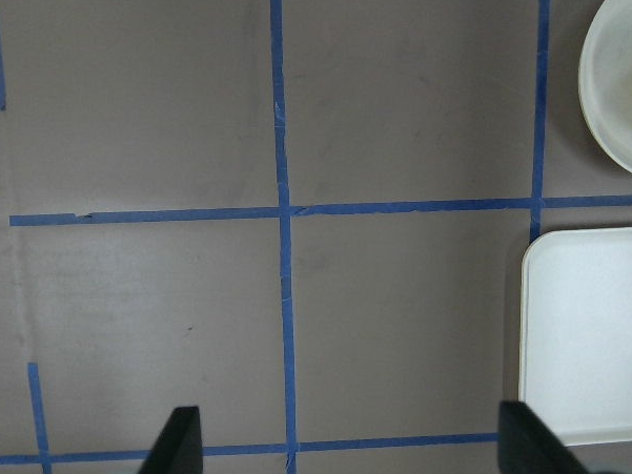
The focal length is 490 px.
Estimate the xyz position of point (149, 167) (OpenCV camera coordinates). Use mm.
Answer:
(-150, -63, 441)

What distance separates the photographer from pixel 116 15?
41.8cm

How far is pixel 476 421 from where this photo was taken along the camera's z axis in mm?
500

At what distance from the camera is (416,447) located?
502 millimetres

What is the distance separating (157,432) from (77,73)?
348 millimetres

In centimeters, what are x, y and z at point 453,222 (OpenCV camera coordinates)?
(13.0, -1.4, 46.3)

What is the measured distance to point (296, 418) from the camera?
490 mm

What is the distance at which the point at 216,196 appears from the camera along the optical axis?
0.448 metres

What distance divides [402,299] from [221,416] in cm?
21.4

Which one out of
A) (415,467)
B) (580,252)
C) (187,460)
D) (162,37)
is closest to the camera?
(187,460)

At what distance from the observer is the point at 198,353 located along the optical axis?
1.552ft

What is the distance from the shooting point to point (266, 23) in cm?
42.5

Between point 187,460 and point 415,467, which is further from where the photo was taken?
point 415,467

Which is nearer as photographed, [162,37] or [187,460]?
[187,460]

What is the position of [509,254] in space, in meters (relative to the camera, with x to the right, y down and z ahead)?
(0.186, 0.017, 0.472)

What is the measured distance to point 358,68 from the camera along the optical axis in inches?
17.13

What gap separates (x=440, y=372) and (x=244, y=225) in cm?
24.2

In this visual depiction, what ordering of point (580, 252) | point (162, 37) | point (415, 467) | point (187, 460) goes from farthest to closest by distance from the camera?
point (415, 467) > point (580, 252) > point (162, 37) > point (187, 460)

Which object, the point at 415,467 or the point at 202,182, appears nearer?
the point at 202,182

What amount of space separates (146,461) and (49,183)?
39.5cm

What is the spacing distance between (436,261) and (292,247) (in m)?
0.138

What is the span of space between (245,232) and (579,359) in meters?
0.356

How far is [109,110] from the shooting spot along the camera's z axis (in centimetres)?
43.1
